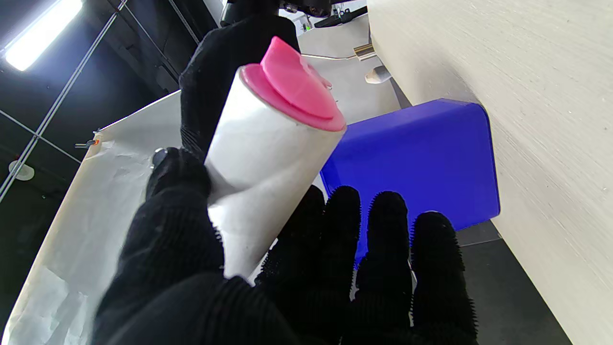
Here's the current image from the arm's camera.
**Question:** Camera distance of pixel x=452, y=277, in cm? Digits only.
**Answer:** 9.9

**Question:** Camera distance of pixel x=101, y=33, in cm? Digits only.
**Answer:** 325.1

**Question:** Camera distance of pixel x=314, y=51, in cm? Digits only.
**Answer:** 90.5

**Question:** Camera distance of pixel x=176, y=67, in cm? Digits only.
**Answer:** 486.8

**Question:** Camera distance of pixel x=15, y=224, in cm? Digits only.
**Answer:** 194.8

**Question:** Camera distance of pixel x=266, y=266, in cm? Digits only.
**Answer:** 11.5

